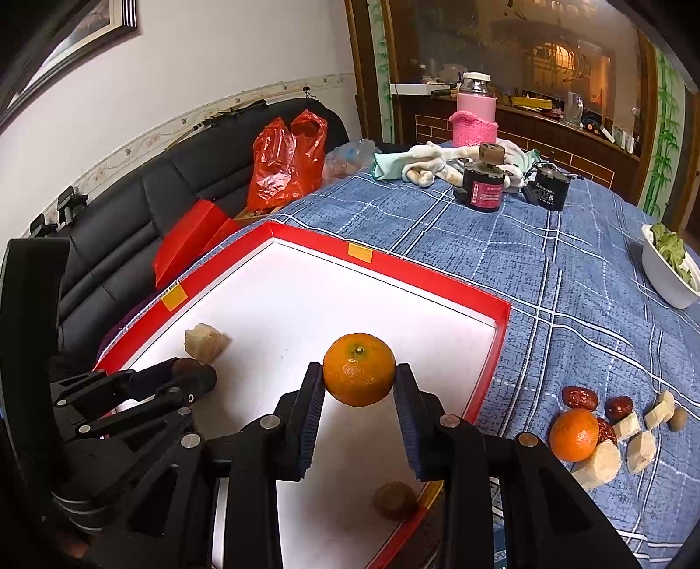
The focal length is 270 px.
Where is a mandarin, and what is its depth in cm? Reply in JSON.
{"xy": [359, 369], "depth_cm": 10.5}
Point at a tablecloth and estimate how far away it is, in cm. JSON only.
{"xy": [547, 285], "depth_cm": 20.6}
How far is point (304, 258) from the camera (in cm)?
27.0
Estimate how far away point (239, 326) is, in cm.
21.2
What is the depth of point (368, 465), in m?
0.132
